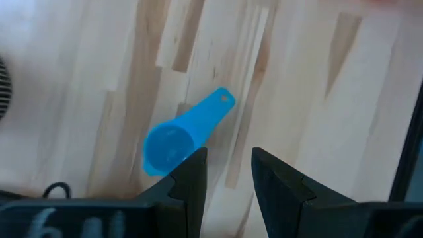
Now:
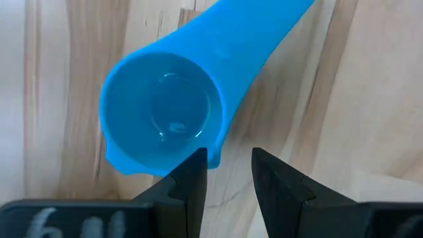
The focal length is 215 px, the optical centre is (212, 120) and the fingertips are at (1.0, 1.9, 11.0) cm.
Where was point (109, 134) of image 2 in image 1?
[148, 156]
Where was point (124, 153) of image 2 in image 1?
[151, 166]
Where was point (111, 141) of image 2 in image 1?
[148, 159]
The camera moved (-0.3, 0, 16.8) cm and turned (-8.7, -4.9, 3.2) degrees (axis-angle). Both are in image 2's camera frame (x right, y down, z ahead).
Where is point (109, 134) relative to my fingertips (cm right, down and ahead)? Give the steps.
Same point in image 1: (148, 156)
Lens distortion: small
With the camera's turn undone = (148, 156) rotated by (8.7, 4.9, -3.2) degrees = (169, 125)
Parallax in x = 169 − 109 = 60 px
Pixels from centre = 169 − 212 = -43 px
Depth = (focal length × move right − pixels from centre × move ahead) / parallax = (215 × (-0.3) − (-43) × 16.8) / 60 = (-64.5 − (-722.4)) / 60 = 657.9 / 60 = 11.0 cm
Right of the camera = (x − centre x) × depth / focal length = (109 − 212) × 11.0 / 215 = -5.3 cm
Down from the camera = (y − centre y) × depth / focal length = (134 − 120) × 11.0 / 215 = 0.7 cm
From the fingertips = (right, down, depth) − fingertips = (-5.3, 0.7, 11.0) − (1.0, 1.9, 11.0) = (-6.3, -1.2, 0.0) cm
Would the fingertips close on that exact spot? no
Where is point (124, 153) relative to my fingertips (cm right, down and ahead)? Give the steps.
Same point in image 1: (151, 166)
Lens distortion: small
With the camera's turn undone = (151, 166) rotated by (8.7, 4.9, -3.2) degrees = (173, 135)
Parallax in x = 173 − 124 = 49 px
Pixels from centre = 173 − 212 = -39 px
Depth = (focal length × move right − pixels from centre × move ahead) / parallax = (215 × (-0.3) − (-39) × 16.8) / 49 = (-64.5 − (-655.2)) / 49 = 590.7 / 49 = 12.1 cm
Right of the camera = (x − centre x) × depth / focal length = (124 − 212) × 12.1 / 215 = -5.0 cm
Down from the camera = (y − centre y) × depth / focal length = (153 − 120) × 12.1 / 215 = 1.9 cm
From the fingertips = (right, down, depth) − fingertips = (-5.0, 1.9, 12.1) − (1.0, 1.9, 11.0) = (-6.0, 0.0, 1.1) cm
Would the fingertips close on that exact spot? no
